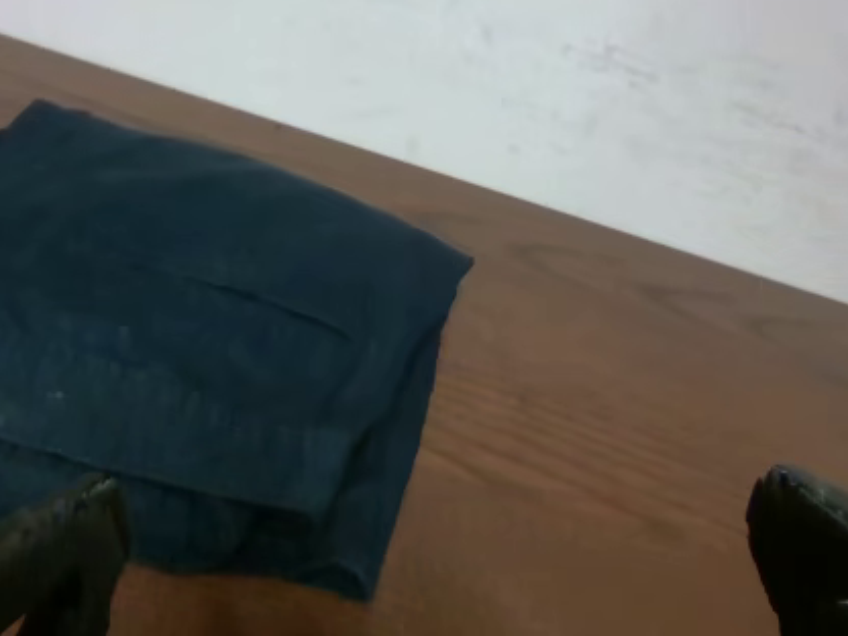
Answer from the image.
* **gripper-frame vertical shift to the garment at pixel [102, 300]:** 63 mm down
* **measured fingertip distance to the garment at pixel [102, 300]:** 235 mm
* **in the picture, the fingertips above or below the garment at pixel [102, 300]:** below
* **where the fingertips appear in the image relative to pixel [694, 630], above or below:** above
